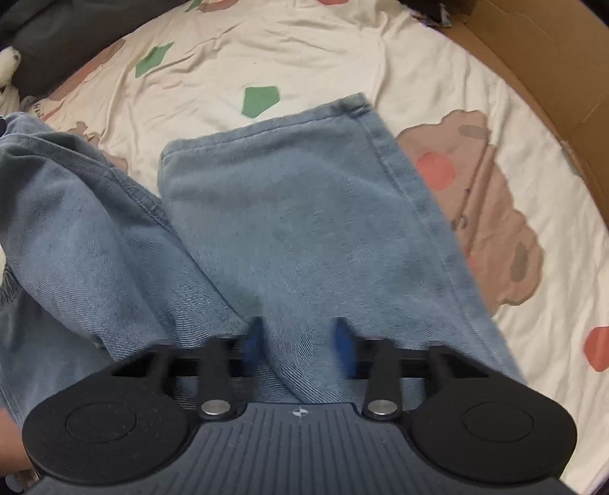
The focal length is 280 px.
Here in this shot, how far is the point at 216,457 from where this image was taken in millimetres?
40

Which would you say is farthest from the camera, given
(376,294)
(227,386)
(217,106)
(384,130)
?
(217,106)

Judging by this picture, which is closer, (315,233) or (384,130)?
(315,233)

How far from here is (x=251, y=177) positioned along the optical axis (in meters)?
0.194

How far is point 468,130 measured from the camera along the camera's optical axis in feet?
0.740

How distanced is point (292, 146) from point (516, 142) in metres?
0.237

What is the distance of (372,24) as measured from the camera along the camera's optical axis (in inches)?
10.95

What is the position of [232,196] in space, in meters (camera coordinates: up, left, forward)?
(0.041, 0.047, 0.185)

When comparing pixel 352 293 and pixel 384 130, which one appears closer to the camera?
pixel 352 293

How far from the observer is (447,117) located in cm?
23.2

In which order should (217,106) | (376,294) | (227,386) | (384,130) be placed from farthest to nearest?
1. (217,106)
2. (384,130)
3. (376,294)
4. (227,386)

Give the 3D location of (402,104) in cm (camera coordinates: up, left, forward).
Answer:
(15.0, -9.8, 23.9)

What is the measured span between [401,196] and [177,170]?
17.1cm

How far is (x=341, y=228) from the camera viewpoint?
0.570 feet

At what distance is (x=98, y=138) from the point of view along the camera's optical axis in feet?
0.871

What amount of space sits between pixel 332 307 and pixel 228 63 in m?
0.314

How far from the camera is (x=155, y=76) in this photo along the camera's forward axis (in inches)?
11.11

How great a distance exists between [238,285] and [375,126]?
0.173 m

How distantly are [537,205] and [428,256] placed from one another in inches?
5.76

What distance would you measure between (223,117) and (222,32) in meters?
0.184

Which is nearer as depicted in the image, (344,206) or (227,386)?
(227,386)

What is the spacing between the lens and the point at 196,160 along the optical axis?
7.81 inches

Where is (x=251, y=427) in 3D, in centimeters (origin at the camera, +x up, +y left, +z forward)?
(-3.4, 1.0, 4.9)
